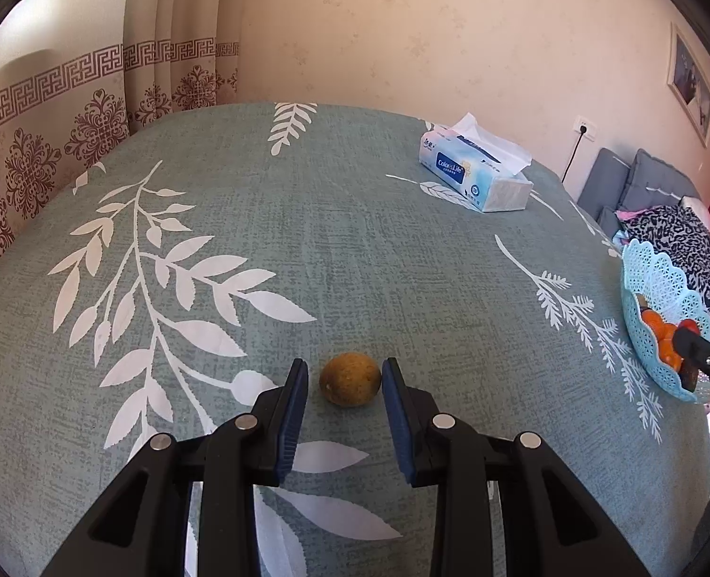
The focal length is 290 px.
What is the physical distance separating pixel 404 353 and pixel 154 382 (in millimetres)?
134

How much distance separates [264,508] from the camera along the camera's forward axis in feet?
0.29

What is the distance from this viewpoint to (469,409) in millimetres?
138

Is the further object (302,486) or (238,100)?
(238,100)

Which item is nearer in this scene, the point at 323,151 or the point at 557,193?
the point at 323,151

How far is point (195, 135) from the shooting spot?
307mm

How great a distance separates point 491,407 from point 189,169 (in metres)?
0.34

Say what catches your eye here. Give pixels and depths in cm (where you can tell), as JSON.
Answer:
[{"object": "green leaf-print tablecloth", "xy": [348, 245], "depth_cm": 20.8}, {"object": "tissue box", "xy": [476, 174], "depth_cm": 27.0}, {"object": "basket", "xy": [655, 283]}, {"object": "small brown fruit", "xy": [350, 380], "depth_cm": 12.2}]

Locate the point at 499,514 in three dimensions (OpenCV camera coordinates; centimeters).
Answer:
(6.9, 10.5, 9.3)

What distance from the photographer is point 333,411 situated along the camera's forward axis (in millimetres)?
127

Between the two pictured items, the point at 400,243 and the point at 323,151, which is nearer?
the point at 400,243

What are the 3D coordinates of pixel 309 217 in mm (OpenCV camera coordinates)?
(-36, -55, 221)

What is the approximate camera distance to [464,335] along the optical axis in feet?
0.56

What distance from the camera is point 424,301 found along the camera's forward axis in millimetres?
185

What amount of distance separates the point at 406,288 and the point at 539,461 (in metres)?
0.14

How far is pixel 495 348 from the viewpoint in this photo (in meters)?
0.17

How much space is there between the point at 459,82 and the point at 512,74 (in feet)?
0.83

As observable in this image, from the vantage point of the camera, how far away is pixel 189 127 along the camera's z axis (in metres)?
0.32
